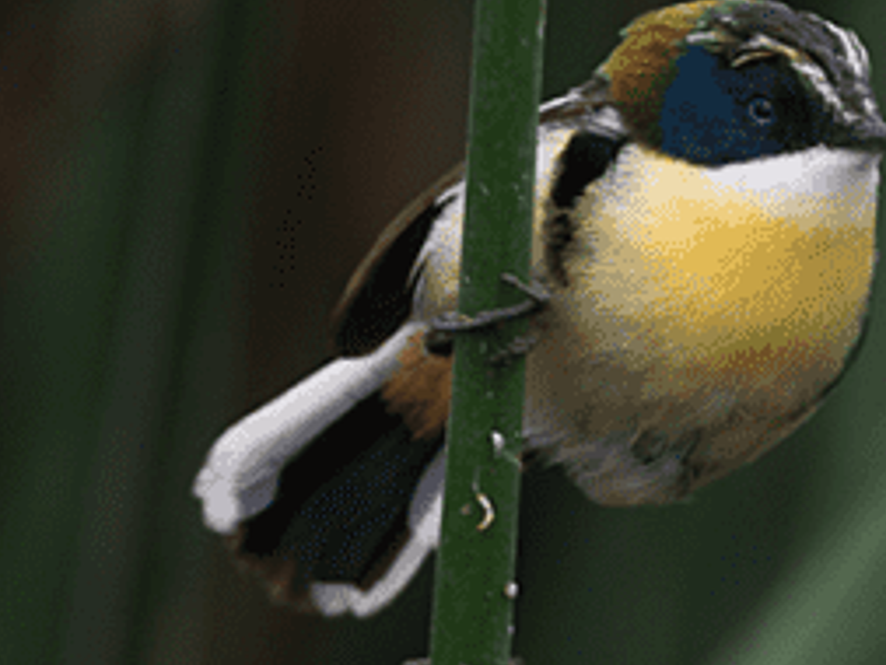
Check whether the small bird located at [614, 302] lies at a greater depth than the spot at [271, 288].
No

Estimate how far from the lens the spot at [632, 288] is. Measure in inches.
Around 11.6 inches

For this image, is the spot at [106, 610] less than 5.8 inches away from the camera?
No

